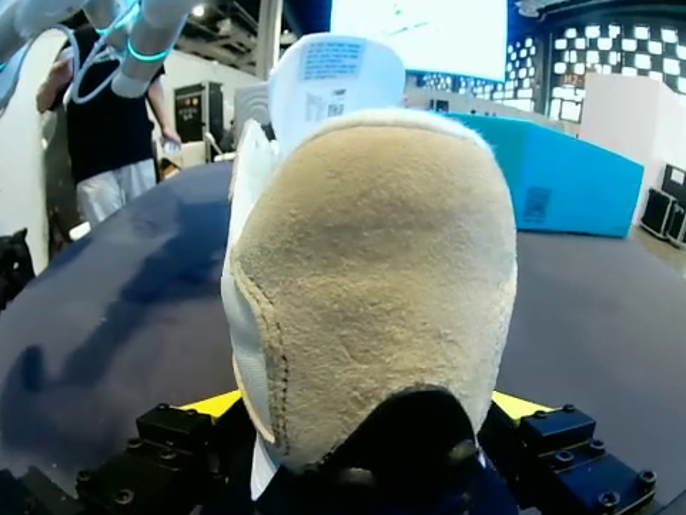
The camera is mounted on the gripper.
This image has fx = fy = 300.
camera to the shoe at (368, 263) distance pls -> Roughly 5.6 cm
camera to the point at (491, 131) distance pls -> Roughly 36.1 cm
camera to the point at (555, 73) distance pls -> Roughly 436.4 cm
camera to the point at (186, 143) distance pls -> Roughly 414.4 cm
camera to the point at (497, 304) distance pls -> Roughly 5.8 cm
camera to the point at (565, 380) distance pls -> Roughly 13.0 cm
